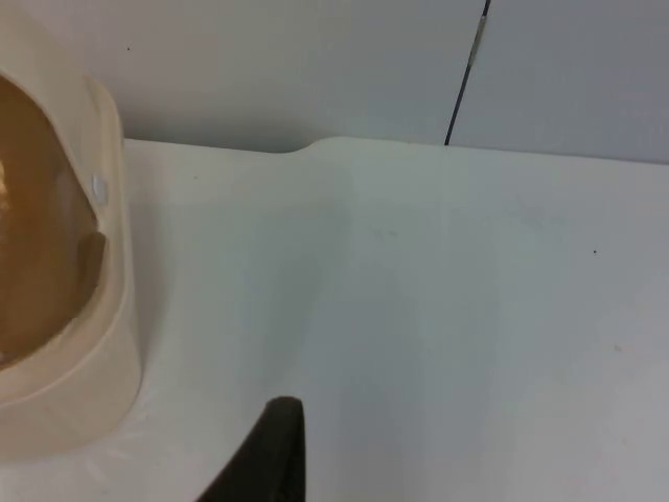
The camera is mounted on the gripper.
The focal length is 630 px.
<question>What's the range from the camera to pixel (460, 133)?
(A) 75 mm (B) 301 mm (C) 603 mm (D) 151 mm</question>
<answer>C</answer>
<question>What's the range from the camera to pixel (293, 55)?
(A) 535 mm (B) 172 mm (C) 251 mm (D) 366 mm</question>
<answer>A</answer>
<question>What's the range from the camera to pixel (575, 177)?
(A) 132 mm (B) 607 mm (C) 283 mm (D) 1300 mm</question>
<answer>B</answer>
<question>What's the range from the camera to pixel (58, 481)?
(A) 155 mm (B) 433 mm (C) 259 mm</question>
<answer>B</answer>
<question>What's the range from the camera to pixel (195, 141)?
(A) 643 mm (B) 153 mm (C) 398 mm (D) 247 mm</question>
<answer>A</answer>
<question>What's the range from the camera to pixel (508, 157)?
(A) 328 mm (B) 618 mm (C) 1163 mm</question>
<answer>B</answer>
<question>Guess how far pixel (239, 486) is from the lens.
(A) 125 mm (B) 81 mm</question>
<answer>B</answer>
